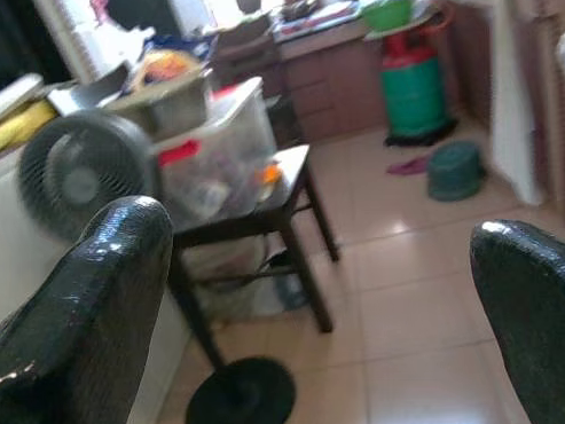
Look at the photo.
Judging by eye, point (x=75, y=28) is 120 cm from the camera.
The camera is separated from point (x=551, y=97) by 119 cm.
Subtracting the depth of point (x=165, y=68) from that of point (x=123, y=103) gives -17 cm.
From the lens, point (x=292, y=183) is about 120 cm away.
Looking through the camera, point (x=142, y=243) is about 8 cm away.
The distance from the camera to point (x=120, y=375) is 8 cm.
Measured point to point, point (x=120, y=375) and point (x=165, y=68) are 120 cm apart.
